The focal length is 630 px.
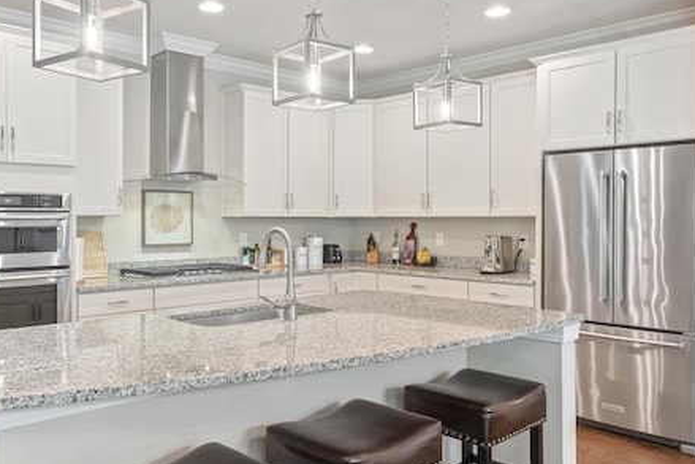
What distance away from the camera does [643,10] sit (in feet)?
13.5

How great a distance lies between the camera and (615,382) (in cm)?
391

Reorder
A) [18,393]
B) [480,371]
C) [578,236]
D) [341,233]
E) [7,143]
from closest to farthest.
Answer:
1. [18,393]
2. [480,371]
3. [7,143]
4. [578,236]
5. [341,233]

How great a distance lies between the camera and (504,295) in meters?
4.52

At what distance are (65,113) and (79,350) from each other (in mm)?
2187

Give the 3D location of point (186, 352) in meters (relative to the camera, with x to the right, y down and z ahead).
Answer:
(-0.49, 0.37, 1.91)

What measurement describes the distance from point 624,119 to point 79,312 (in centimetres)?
350

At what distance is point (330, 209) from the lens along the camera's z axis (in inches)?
220

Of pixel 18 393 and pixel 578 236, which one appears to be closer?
pixel 18 393

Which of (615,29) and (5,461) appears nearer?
(5,461)

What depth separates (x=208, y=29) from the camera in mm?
4360

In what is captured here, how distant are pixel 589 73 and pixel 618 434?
2.23 metres

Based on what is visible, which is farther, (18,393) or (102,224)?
(102,224)

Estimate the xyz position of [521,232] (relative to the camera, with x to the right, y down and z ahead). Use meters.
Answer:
(1.37, 0.00, 5.10)

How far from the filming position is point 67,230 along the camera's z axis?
3624mm

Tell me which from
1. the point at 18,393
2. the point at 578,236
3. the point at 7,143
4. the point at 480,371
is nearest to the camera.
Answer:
the point at 18,393

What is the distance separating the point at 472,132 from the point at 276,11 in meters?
1.88

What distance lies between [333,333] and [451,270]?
3.17 meters

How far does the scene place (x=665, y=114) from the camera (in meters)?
3.76

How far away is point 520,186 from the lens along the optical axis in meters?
4.75

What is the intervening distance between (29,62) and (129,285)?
145cm

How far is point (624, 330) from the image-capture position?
386 centimetres

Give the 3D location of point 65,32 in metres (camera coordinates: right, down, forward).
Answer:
(-0.84, -0.59, 1.82)
